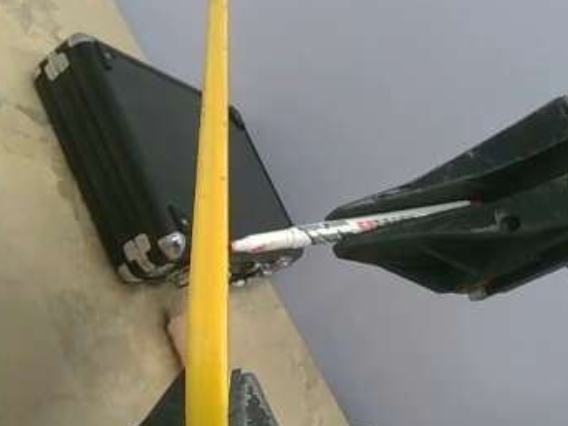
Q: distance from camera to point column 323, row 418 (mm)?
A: It's about 709 millimeters away.
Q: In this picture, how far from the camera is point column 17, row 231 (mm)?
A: About 430 millimeters.
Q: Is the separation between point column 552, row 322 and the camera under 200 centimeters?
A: yes
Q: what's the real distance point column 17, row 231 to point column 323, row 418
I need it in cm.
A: Around 42.0 centimeters, point to point.
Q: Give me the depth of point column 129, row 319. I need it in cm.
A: Maybe 48.8 centimeters.
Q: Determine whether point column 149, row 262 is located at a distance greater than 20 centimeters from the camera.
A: yes
